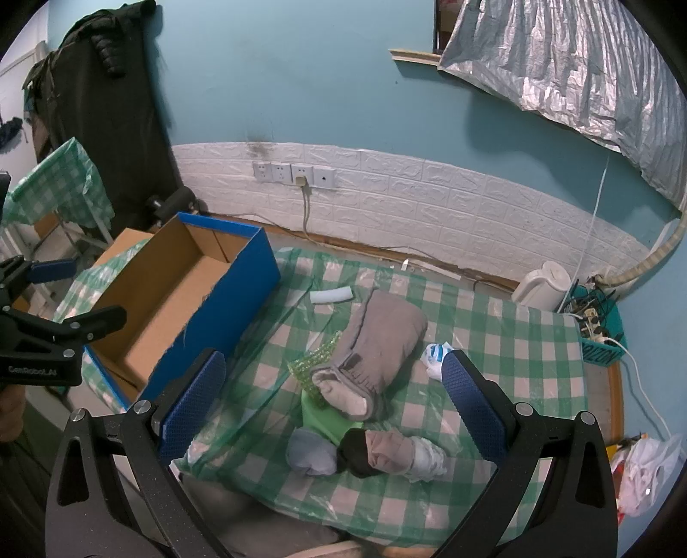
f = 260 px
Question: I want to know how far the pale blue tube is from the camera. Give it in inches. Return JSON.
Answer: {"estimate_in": 17}

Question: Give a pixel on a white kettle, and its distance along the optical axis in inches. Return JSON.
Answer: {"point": [543, 286], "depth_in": 24}

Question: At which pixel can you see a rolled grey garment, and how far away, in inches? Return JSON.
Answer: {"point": [378, 344], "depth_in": 13}

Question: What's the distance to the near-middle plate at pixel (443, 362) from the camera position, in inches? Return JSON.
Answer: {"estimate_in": null}

